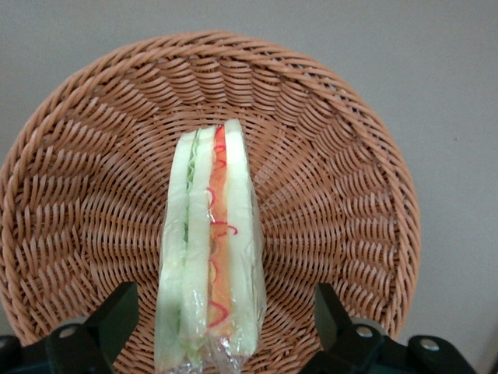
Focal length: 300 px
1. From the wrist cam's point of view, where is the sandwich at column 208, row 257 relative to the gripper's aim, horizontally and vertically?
Left: 0.9 cm; up: 2.1 cm.
